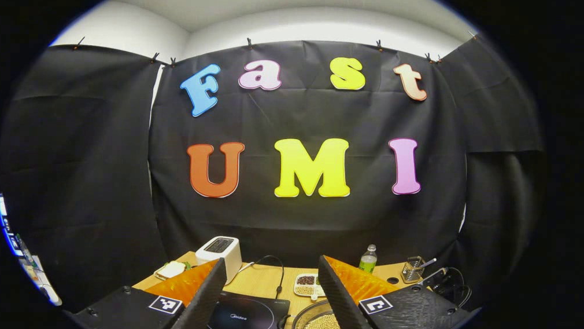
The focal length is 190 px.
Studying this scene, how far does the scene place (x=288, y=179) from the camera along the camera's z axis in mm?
813

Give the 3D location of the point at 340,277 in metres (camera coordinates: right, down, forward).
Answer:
(0.035, 0.084, 0.098)

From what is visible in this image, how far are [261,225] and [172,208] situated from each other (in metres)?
0.494

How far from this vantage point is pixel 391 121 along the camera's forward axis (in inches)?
31.07

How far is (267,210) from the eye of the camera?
78.9 centimetres

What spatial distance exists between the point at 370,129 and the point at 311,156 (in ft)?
1.049

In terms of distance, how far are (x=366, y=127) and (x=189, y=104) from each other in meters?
0.926

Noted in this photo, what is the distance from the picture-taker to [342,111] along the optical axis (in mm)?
822

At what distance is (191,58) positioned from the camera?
2.929ft

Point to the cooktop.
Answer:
(244, 326)

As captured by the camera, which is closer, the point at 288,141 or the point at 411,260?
the point at 411,260

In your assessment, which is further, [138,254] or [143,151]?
[143,151]

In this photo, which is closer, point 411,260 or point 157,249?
point 411,260

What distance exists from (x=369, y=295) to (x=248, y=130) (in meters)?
0.859

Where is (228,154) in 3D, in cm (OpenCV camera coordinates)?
(-29.8, -5.5, 83.8)

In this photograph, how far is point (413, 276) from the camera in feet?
1.443

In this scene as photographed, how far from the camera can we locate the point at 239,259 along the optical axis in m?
0.662

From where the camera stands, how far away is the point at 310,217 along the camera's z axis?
0.773m
